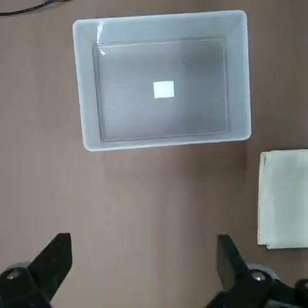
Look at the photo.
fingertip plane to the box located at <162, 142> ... 34.2 centimeters
